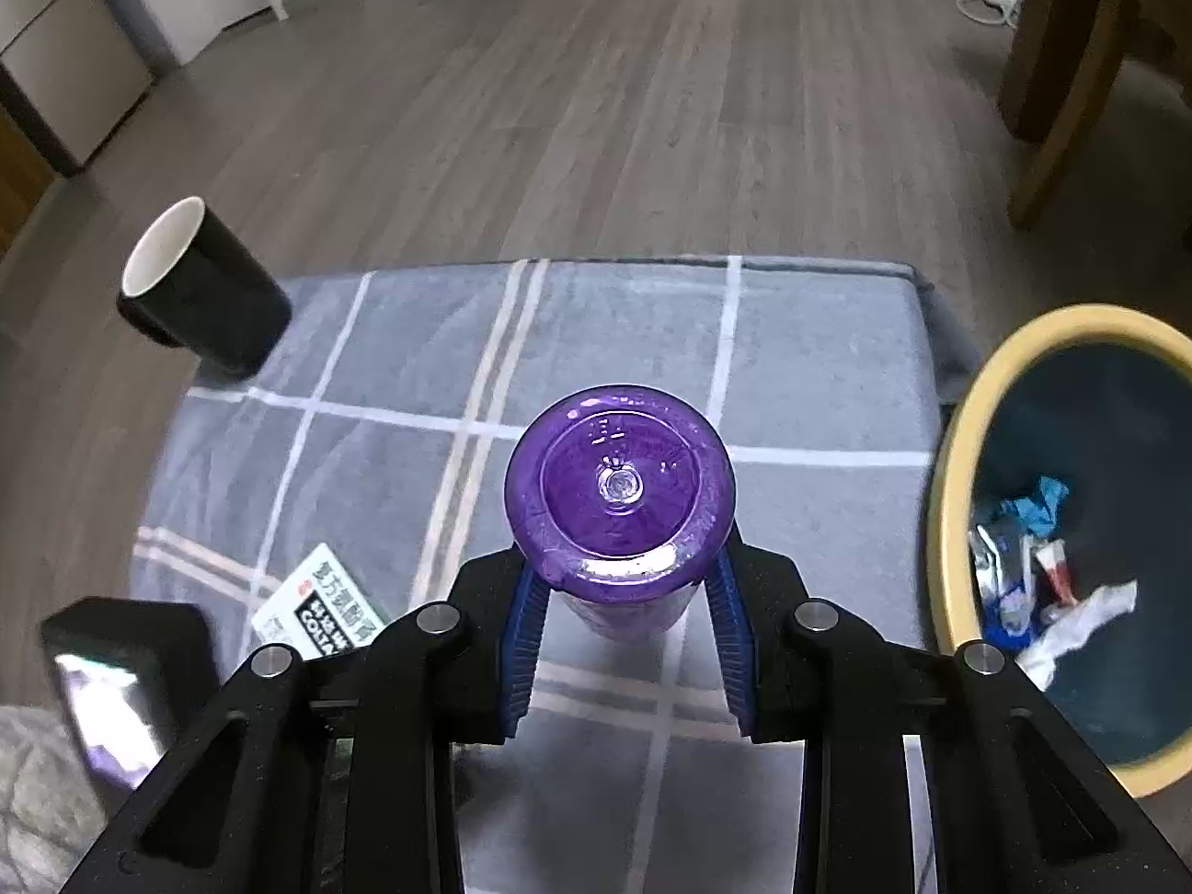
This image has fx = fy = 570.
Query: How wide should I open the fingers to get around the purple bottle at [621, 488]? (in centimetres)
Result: 4.1 cm
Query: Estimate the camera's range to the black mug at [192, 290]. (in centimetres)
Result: 27.2 cm
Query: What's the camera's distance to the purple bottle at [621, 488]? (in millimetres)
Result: 100 mm
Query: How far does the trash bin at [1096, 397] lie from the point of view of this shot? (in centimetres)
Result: 27.0 cm
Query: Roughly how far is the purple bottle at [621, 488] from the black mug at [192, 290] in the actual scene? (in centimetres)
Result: 32.9 cm
